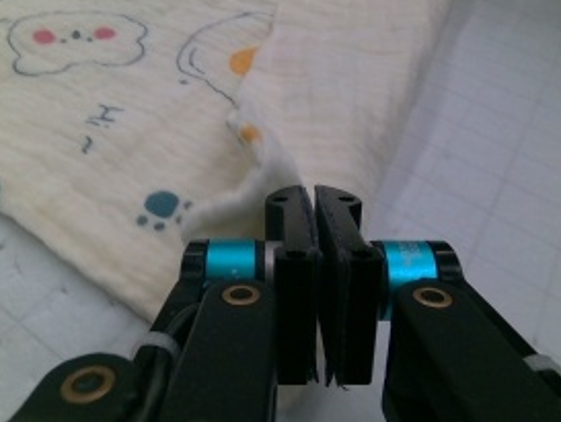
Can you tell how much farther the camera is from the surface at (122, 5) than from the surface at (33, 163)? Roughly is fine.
6 centimeters.
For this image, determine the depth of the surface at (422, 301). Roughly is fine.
7 centimeters.
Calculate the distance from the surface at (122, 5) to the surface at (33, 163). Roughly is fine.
11 centimeters.
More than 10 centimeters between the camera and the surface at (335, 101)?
Yes.
